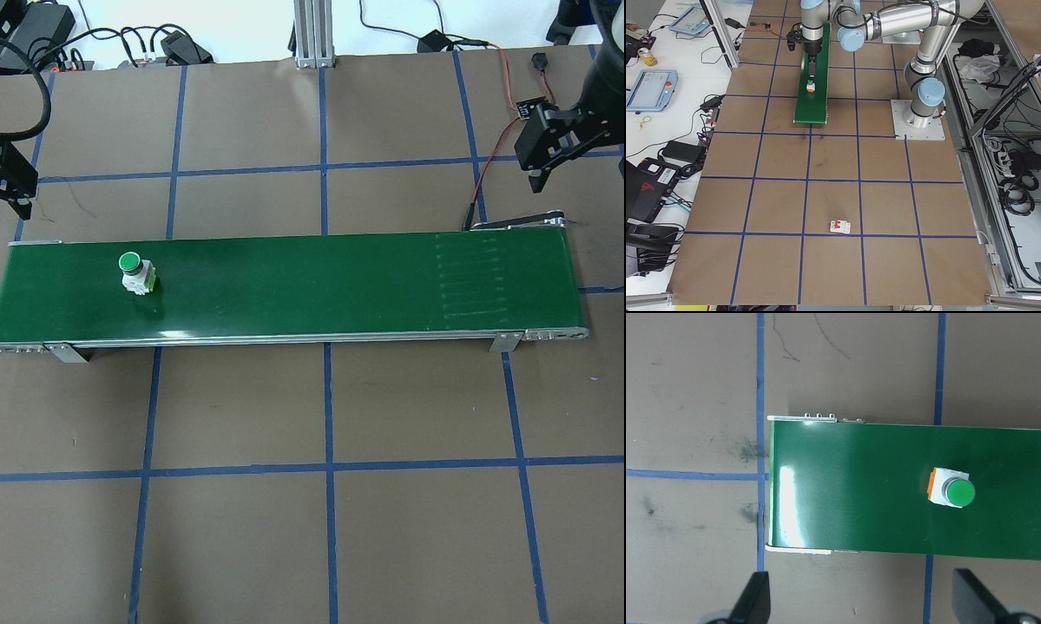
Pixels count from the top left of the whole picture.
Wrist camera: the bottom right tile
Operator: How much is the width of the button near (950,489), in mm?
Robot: Approximately 28 mm
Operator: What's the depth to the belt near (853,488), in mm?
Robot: Approximately 351 mm
